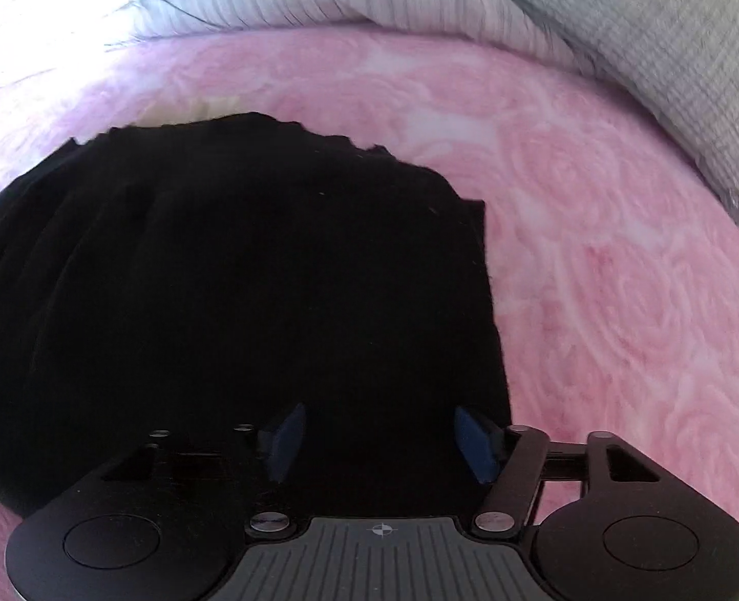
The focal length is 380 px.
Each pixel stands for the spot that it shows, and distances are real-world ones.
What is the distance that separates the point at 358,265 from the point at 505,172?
0.14 metres

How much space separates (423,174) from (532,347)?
99 millimetres

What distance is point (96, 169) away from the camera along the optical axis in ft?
0.64

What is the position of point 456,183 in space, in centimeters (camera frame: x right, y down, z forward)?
(5.4, -7.3, 22.7)

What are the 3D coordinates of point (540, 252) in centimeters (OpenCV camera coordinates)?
(9.5, -2.8, 19.8)

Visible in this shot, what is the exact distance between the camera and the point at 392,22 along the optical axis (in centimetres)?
36.5

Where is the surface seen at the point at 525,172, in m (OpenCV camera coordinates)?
(0.106, -0.089, 0.236)

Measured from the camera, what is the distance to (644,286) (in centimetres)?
18.6

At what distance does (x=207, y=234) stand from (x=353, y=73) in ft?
0.76

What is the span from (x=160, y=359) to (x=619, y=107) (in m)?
0.45

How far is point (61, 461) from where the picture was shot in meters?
0.12

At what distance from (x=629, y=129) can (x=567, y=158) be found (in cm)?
12.4

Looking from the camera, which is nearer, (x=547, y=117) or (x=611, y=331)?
(x=611, y=331)

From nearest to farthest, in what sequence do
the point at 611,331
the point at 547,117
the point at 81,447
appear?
the point at 81,447 < the point at 611,331 < the point at 547,117

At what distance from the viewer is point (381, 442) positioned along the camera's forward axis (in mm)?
132

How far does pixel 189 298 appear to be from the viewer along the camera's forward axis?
152 millimetres

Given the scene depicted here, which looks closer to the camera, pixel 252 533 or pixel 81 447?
pixel 252 533

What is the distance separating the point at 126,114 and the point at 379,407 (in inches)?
15.07

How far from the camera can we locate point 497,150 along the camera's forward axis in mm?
248

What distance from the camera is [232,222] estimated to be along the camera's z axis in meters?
0.17

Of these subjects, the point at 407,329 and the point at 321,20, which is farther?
the point at 321,20

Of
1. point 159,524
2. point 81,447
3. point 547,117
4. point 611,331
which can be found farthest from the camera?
point 547,117

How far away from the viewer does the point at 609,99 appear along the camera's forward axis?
31.3 centimetres
